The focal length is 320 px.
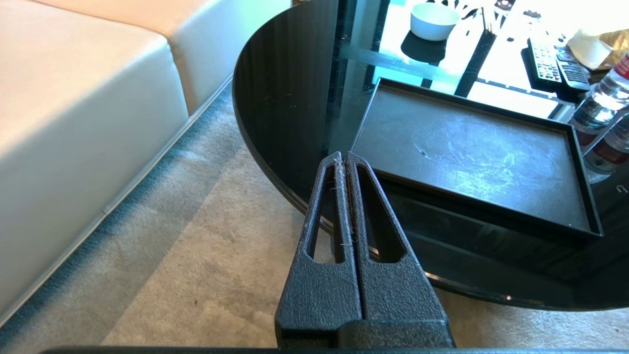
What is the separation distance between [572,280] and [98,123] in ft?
2.798

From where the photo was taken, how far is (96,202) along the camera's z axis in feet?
2.402

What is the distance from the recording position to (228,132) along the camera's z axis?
117.3cm

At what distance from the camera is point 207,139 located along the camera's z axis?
1.141m

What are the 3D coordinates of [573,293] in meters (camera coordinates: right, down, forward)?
(0.318, 0.143, 0.393)

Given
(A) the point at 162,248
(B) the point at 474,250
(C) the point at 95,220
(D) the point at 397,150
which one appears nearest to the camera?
(B) the point at 474,250

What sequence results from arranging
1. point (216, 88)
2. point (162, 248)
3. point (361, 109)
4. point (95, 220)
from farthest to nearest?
point (216, 88)
point (162, 248)
point (95, 220)
point (361, 109)

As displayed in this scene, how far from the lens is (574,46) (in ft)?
2.561

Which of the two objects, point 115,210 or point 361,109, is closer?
point 361,109

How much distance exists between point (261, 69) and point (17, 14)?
66.1 cm

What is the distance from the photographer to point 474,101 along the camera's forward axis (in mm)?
609

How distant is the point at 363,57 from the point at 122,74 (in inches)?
20.62

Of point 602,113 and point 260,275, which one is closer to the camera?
point 602,113

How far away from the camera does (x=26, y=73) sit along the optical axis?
0.643 meters

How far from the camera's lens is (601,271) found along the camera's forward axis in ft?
1.353

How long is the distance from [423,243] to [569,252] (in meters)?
0.199

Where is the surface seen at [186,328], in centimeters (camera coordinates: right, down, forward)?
(-29.4, 34.7, 73.8)

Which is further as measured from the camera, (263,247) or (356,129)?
(263,247)

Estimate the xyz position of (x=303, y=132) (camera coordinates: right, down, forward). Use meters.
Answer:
(-0.019, -0.074, 0.545)

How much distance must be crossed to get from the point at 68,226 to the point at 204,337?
1.233ft

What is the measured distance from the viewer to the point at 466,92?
661 millimetres

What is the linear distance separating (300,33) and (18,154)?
1.952 ft

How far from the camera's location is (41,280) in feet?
2.168
